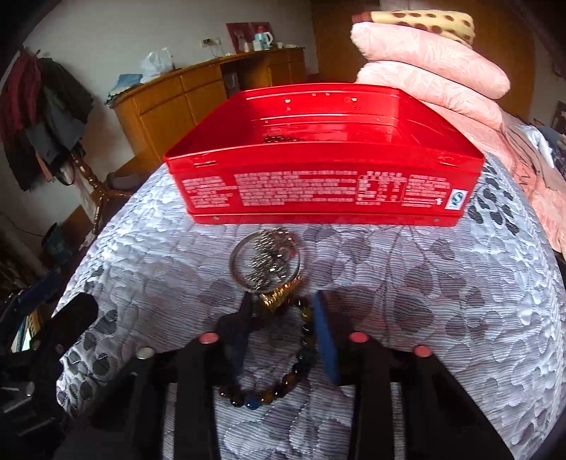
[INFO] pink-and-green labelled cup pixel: not in view
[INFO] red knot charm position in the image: no red knot charm in this image
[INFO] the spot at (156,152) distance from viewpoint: 122.9 centimetres
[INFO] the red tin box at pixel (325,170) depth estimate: 12.9 centimetres
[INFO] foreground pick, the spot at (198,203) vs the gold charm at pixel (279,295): the gold charm at pixel (279,295)
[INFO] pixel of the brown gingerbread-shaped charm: brown gingerbread-shaped charm not visible
